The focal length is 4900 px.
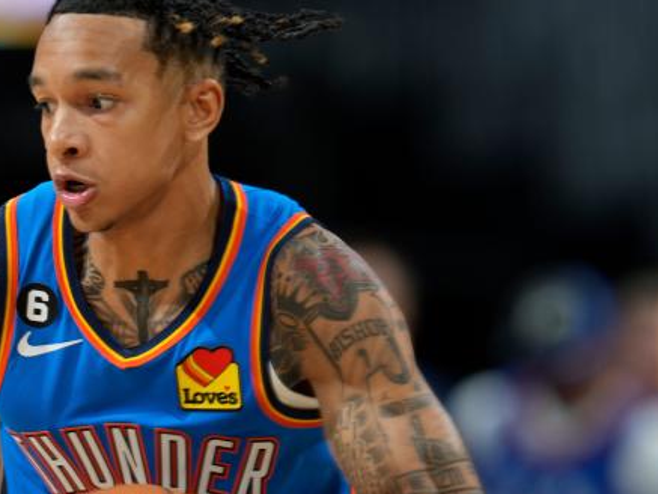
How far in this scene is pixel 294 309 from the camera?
876cm

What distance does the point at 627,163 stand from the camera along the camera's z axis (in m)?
25.5

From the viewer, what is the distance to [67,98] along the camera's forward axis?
8.62m

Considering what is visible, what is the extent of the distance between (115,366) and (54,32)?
0.63 m

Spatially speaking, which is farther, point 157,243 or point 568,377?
point 568,377

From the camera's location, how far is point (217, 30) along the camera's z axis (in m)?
9.04

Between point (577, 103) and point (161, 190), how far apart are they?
16.7 metres

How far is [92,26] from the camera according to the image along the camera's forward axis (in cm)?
868

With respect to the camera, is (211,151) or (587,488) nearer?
(587,488)

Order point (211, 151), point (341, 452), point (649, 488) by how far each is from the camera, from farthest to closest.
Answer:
point (211, 151) > point (649, 488) > point (341, 452)

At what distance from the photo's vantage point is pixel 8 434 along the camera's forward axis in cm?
919

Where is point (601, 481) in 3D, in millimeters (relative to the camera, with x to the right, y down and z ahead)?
(1080, 928, 19404)

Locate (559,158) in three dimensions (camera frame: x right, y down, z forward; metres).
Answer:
(1.20, -0.46, 25.56)

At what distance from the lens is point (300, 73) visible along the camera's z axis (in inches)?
956

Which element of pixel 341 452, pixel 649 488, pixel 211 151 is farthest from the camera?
pixel 211 151

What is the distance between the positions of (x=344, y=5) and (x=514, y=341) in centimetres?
347

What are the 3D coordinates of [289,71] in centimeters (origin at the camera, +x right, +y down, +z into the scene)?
(-19, -86, 2411)

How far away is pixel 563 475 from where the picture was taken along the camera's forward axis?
1950 cm

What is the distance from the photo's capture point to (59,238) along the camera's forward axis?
915cm

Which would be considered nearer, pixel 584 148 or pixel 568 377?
pixel 568 377

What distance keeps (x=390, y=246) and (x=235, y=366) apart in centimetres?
1559

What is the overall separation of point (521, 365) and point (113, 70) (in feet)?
39.0

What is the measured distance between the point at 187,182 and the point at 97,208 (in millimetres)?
353
